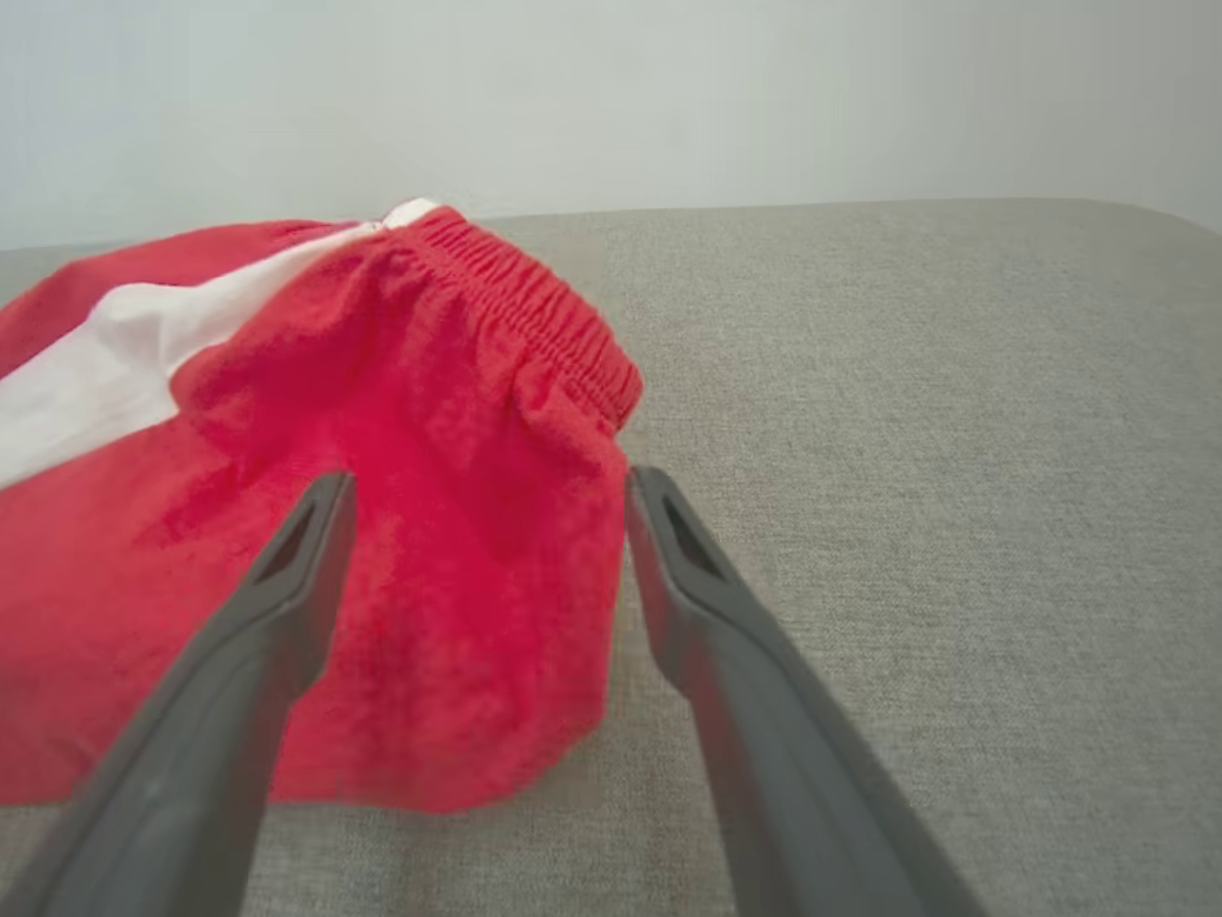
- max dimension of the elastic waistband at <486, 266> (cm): 6.6
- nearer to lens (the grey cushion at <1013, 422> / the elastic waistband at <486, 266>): elastic waistband
